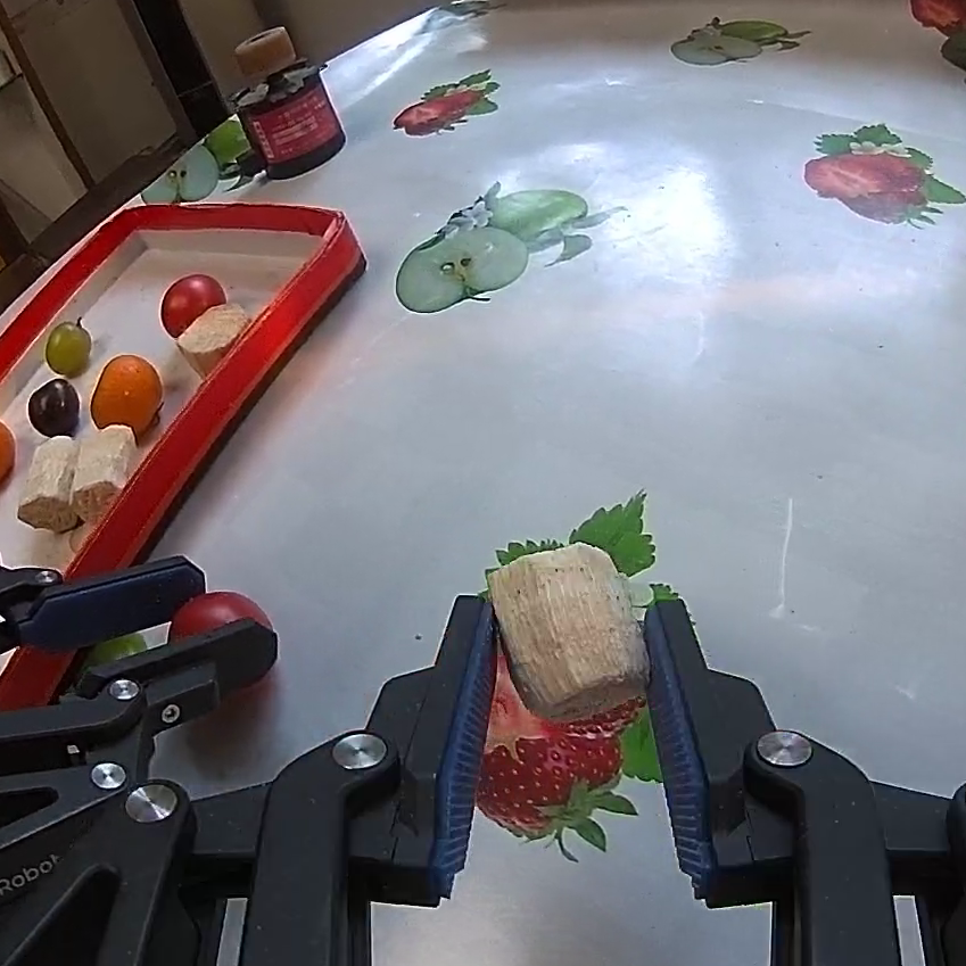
Prompt: Is the red-rimmed tray seen at [283, 241] to the left or right of the beige cork-like block seen at [575, 642] in the image?
(A) left
(B) right
Response: A

Prompt: Going by the photo, to move the beige cork-like block seen at [575, 642] to where the red cherry tomato seen at [220, 607] is, would you go right or left?
(A) right
(B) left
Response: B

Prompt: Looking at the gripper camera image, is the beige cork-like block seen at [575, 642] wider than 40 mm?
(A) No
(B) Yes
Response: A

Prompt: Should the red cherry tomato seen at [220, 607] go down or up in the frame in order to reach the red-rimmed tray seen at [283, 241]?
(A) down
(B) up
Response: B

Prompt: Tell me whether the red cherry tomato seen at [220, 607] has to head closer to the camera or farther from the camera to reach the beige cork-like block seen at [575, 642].
(A) closer
(B) farther
Response: A

Prompt: The direction from the red-rimmed tray seen at [283, 241] to the beige cork-like block seen at [575, 642] in the image: down or up?
(A) up
(B) down
Response: B

Prompt: Is the red cherry tomato seen at [220, 607] a place that the red-rimmed tray seen at [283, 241] reaches by moving closer to the camera or farther from the camera?
(A) farther
(B) closer
Response: B

